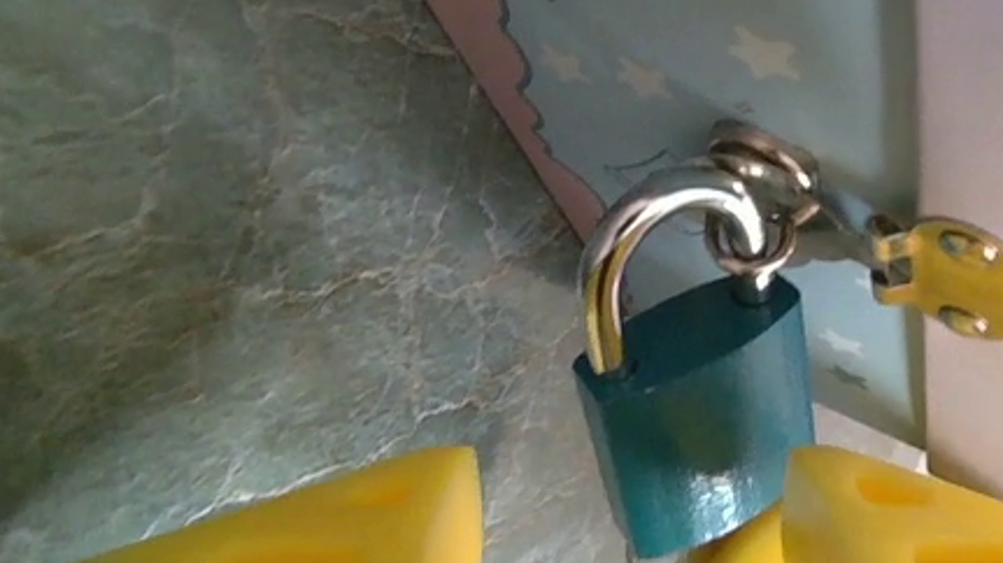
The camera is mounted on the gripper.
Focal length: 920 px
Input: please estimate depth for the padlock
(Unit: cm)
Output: 8.9
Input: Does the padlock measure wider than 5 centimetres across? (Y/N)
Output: N.
